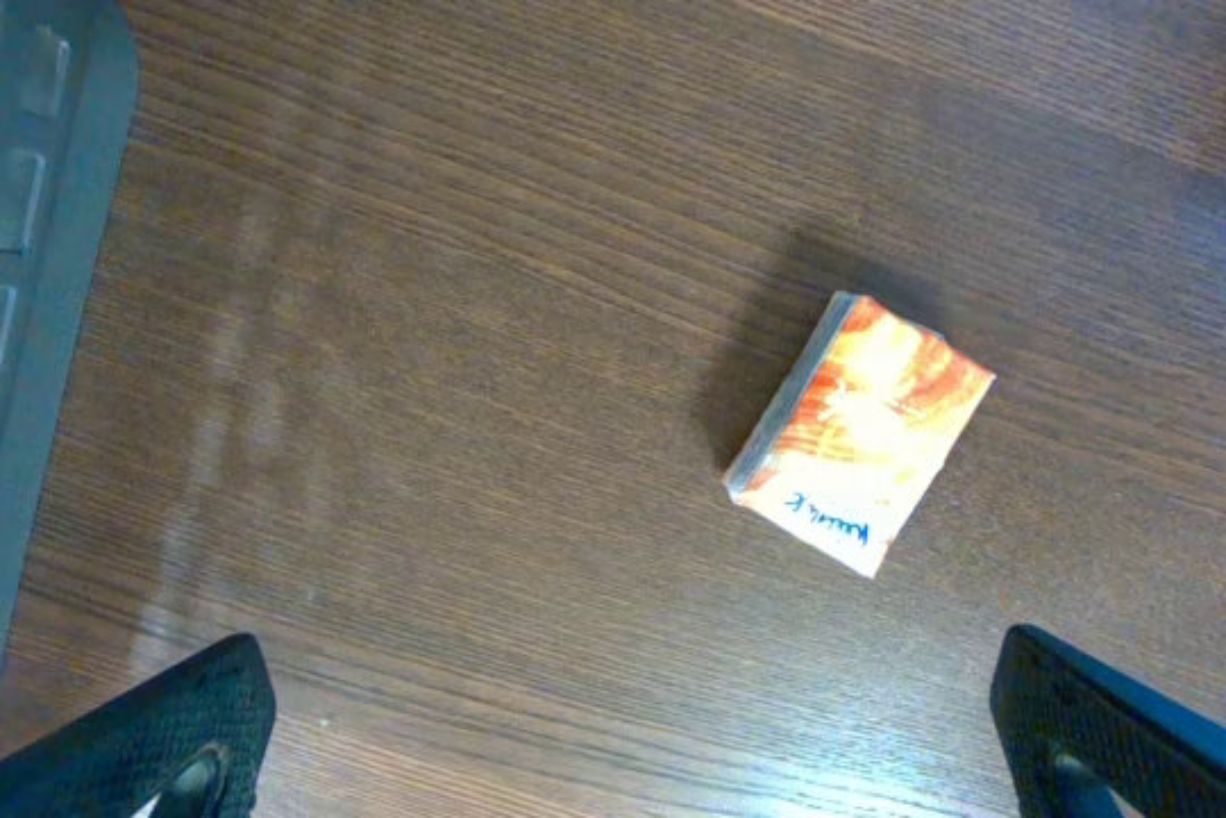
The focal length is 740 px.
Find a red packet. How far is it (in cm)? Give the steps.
Location: (870, 410)
Endpoints: (795, 533), (920, 327)
Size in pixels = sqrt((920 - 795)^2 + (533 - 327)^2) = 241 px
Real size: about 7.2 cm
Depth = focal length * real size / size in pixels = 740 * 7.2 / 241 = 22.1 cm
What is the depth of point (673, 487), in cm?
25.5
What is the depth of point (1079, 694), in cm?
7.8
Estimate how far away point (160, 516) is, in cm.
25.8
